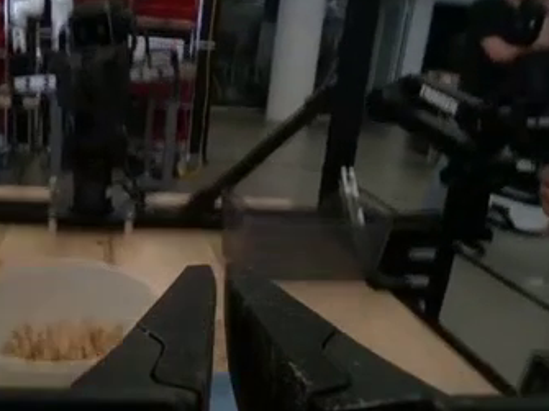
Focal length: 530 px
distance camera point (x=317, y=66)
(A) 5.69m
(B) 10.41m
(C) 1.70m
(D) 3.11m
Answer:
(A) 5.69m
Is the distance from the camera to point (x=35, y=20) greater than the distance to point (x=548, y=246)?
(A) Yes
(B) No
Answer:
(B) No
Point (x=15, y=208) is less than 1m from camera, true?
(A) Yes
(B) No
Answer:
(A) Yes
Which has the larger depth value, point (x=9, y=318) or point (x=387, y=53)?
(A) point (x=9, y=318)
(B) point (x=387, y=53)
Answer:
(B) point (x=387, y=53)
